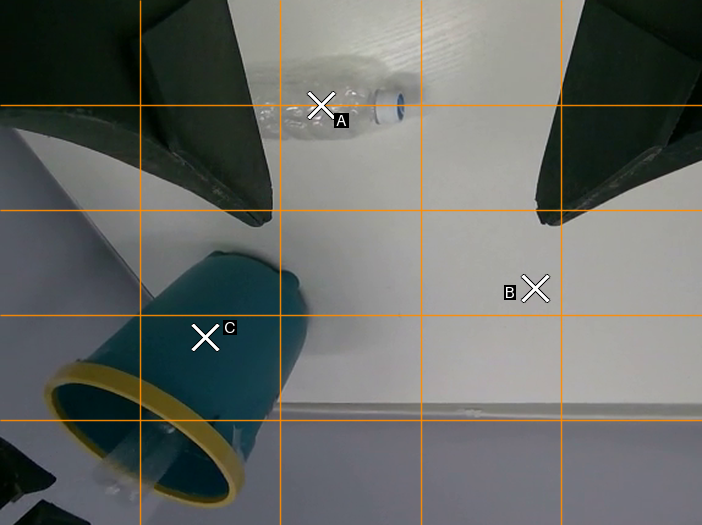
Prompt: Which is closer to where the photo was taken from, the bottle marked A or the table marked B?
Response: the bottle

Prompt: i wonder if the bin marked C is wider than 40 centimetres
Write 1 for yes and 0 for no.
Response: 0

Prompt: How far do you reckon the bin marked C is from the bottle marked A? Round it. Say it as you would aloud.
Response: twenty-nine centimetres

